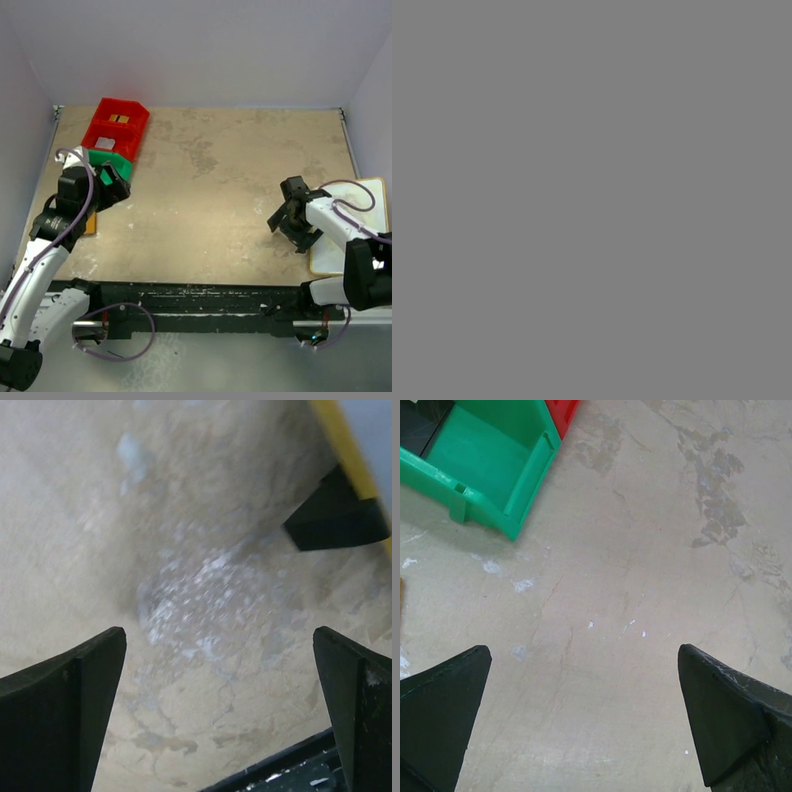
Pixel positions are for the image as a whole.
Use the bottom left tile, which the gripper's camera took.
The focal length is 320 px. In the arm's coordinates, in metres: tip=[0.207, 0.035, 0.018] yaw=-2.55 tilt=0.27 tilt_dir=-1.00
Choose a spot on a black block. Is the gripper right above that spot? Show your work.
Black block: at (335, 522)
Spot straight below the gripper: (219, 616)
Offset right in the image ≈ 0.034 m
Offset up in the image ≈ 0.064 m
Image right, in the arm's axes = (cos(yaw), sin(yaw)) = (cos(-2.55), sin(-2.55)) = (-0.830, -0.558)
Image up, in the arm's axes = (-sin(yaw), cos(yaw)) = (0.558, -0.830)
Move = offset right * image right + offset up * image up = 0.034 * (-0.830, -0.558) + 0.064 * (0.558, -0.830) = (0.007, -0.072) m
Target = tip + move = (0.207, 0.035) + (0.007, -0.072) = (0.214, -0.037) m
Distance to move = sqrt(0.007^2 + (-0.072)^2) = 0.072 m
Lined up (within 0.02 m)? 0.072 >= 0.02, so no
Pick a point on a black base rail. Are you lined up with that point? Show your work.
Black base rail: at (299, 776)
Spot straight below the gripper: (219, 616)
Offset right in the image ≈ 0.066 m
Offset up in the image ≈ -0.178 m
Image right, in the arm's axes = (cos(yaw), sin(yaw)) = (cos(-2.55), sin(-2.55)) = (-0.830, -0.558)
Image up, in the arm's axes = (-sin(yaw), cos(yaw)) = (0.558, -0.830)
Move = offset right * image right + offset up * image up = 0.066 * (-0.830, -0.558) + (-0.178) * (0.558, -0.830) = (-0.154, 0.111) m
Target = tip + move = (0.207, 0.035) + (-0.154, 0.111) = (0.053, 0.146) m
Distance to move = sqrt((-0.154)^2 + 0.111^2) = 0.190 m
Lined up (within 0.02 m)? 0.190 >= 0.02, so no
